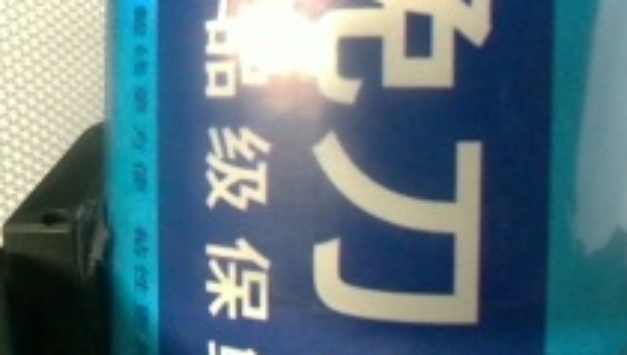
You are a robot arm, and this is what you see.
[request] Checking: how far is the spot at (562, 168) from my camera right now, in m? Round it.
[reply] about 0.06 m
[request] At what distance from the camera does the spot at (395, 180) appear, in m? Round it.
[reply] about 0.06 m
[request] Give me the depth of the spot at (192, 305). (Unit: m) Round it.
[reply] about 0.06 m
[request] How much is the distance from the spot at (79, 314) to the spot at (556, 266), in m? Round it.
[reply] about 0.05 m
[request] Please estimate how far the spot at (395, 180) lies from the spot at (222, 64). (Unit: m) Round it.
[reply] about 0.02 m
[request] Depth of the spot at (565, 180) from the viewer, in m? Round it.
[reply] about 0.06 m
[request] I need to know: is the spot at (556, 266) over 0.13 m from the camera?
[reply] no
